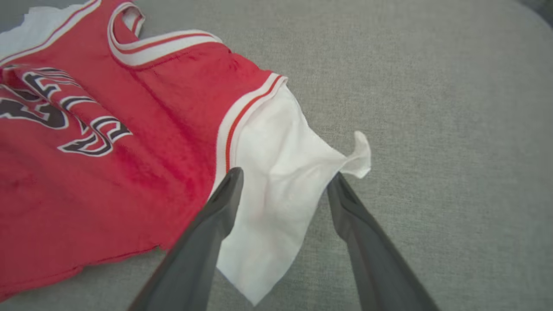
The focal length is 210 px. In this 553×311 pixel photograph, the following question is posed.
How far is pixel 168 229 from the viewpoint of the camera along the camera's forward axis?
0.461 feet

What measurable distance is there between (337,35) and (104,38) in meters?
0.252

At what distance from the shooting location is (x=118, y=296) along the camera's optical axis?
141 mm

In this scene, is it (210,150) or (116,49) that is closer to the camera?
(210,150)

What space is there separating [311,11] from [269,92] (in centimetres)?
14.2

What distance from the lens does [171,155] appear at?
163mm

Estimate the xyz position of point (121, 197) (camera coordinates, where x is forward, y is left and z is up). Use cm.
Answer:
(14.3, 10.6, -2.9)

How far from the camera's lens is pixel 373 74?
0.193m

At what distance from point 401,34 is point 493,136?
0.426 ft

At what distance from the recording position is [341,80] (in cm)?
19.1

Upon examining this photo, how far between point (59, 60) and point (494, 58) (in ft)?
1.498

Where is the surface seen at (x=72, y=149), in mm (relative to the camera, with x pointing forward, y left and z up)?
(157, 155, 4)

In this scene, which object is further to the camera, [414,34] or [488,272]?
[414,34]

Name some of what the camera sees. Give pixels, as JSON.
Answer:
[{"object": "white sleeve", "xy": [277, 216]}]

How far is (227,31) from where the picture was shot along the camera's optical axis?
0.227m

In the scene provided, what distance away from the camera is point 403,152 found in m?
0.163

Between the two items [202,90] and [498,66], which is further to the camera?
[498,66]

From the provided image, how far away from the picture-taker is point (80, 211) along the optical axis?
136 mm
